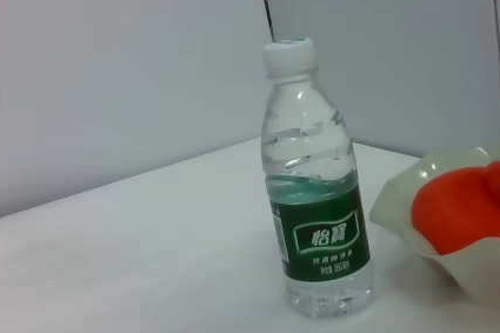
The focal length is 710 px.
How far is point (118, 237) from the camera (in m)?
0.678
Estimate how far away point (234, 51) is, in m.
0.934
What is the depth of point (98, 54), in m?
0.847
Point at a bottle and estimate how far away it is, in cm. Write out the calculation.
Location: (307, 148)
Endpoints: (290, 40), (333, 315)
Size in pixels = sqrt((333 - 290)**2 + (315 - 40)**2) = 278 px
Real size ~ 17.6 cm
Depth = focal length * real size / size in pixels = 710 * 17.6 / 278 = 44.9 cm
